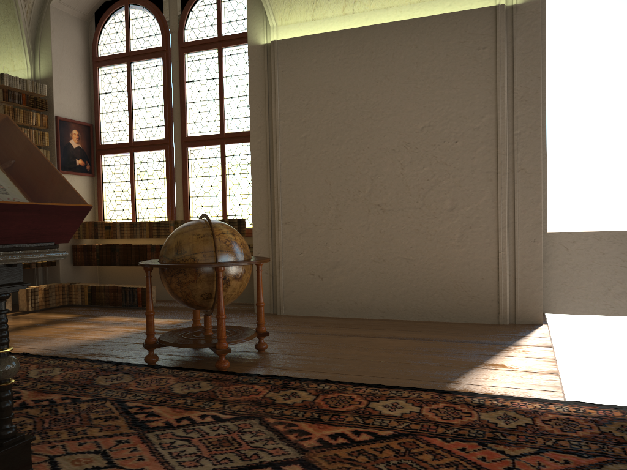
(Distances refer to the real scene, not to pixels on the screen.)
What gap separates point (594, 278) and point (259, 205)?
4808mm

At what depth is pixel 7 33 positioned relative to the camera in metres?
9.41

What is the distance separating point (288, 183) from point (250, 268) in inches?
109

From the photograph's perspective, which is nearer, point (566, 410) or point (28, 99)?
point (566, 410)

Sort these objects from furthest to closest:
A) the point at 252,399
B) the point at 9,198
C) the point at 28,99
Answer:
the point at 28,99, the point at 252,399, the point at 9,198

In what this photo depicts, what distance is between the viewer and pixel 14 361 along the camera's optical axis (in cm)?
282

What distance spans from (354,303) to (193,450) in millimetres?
4655

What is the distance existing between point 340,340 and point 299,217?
2.31 metres

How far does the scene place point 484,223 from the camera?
690 cm

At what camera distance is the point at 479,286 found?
6.95m

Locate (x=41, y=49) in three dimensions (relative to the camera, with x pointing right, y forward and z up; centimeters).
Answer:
(-478, 955, 345)

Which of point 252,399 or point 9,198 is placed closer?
point 9,198

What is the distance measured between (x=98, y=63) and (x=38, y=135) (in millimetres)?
1910

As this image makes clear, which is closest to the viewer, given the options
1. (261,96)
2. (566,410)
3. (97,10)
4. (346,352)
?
(566,410)

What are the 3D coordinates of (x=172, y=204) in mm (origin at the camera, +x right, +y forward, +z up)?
(-2527, 9719, 748)

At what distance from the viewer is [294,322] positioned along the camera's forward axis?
729cm

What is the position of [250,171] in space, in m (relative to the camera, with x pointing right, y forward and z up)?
(-1.07, 9.16, 1.26)

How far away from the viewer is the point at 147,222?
362 inches

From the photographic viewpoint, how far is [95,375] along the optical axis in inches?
186

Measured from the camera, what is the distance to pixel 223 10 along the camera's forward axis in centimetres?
922

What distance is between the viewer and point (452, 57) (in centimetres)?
695

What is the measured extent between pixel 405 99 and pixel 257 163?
7.74 feet

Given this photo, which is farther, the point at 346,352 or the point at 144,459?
the point at 346,352
